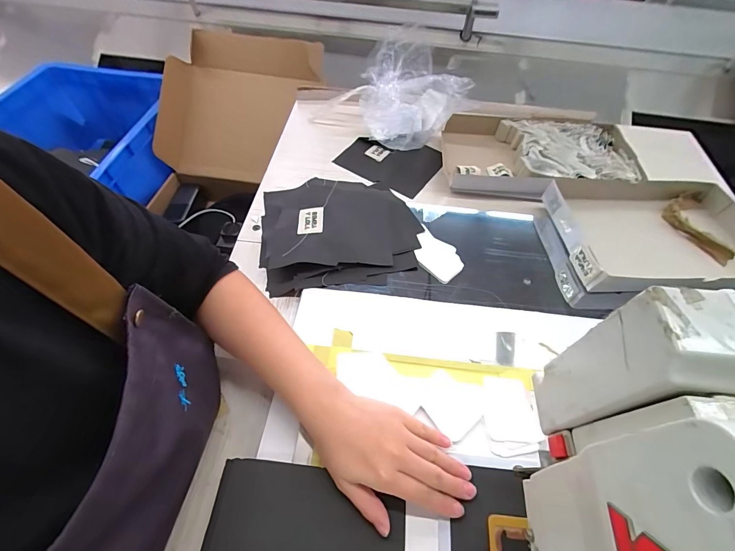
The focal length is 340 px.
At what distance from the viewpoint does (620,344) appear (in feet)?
0.564

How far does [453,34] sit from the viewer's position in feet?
3.463

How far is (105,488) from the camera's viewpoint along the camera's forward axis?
165mm

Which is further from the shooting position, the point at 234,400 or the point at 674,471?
the point at 234,400

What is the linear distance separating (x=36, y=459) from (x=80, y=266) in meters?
0.106

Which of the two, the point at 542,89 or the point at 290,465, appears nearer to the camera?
the point at 290,465

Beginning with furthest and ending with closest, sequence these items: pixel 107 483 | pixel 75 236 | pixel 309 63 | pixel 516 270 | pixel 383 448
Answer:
pixel 309 63
pixel 516 270
pixel 383 448
pixel 75 236
pixel 107 483

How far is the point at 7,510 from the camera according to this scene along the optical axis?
16.9 centimetres

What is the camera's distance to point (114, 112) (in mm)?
880

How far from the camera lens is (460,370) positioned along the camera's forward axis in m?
0.380

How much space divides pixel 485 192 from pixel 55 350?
561 mm

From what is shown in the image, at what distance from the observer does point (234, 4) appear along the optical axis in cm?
87.8

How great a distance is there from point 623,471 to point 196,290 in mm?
323

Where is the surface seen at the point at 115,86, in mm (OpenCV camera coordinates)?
(-615, -462, 828)

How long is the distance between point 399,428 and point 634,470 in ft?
0.641

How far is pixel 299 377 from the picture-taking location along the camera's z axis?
1.059ft

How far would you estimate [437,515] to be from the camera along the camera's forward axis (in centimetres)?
30.4

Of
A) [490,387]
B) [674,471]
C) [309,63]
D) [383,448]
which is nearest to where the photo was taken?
[674,471]

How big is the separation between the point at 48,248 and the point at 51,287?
0.071ft

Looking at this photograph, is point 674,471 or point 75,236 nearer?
point 674,471

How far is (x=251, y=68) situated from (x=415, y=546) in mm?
908

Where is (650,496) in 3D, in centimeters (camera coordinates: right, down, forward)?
(11.4, 8.9, 13.7)

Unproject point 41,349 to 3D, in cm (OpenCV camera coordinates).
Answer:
(-17.3, 4.0, 18.0)
